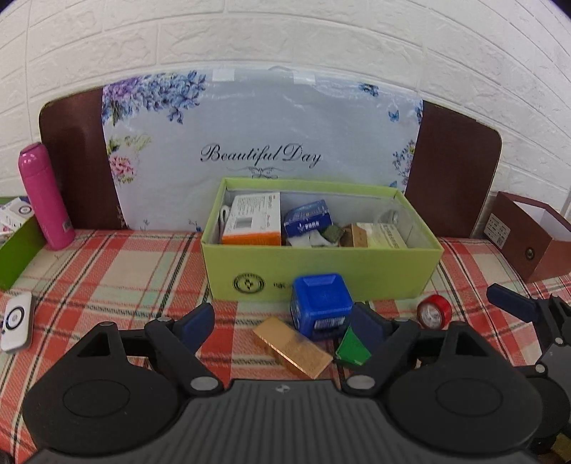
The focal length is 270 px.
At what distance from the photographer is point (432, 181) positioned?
404 mm

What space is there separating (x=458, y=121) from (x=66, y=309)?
2.165ft

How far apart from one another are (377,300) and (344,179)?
18.8 cm

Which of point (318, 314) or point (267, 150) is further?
point (267, 150)

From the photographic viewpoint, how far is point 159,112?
314 millimetres

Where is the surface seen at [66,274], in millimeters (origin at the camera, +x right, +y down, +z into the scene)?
(-337, 52, 313)

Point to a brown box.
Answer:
(535, 242)

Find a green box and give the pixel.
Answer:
(18, 250)

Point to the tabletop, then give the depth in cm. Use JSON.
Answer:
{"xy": [107, 275], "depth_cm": 32.5}

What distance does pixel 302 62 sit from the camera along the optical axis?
31.1 cm

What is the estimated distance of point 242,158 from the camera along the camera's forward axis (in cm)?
36.9

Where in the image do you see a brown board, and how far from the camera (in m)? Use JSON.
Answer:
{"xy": [453, 171], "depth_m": 0.392}

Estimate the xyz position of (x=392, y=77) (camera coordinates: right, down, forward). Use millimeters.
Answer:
(169, -251, 322)

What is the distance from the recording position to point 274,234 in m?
0.295

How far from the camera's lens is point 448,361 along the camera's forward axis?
0.061 metres

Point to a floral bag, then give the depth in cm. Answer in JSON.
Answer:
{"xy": [257, 142], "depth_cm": 35.6}

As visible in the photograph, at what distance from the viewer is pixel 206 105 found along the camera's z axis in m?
0.317

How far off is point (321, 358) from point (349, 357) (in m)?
0.031

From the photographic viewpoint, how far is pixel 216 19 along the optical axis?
262 mm

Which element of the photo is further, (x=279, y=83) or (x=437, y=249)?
(x=279, y=83)

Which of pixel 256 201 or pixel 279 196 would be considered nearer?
pixel 256 201

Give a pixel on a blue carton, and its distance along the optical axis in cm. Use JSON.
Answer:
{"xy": [308, 217], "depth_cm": 31.4}

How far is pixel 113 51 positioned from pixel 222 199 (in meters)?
0.305
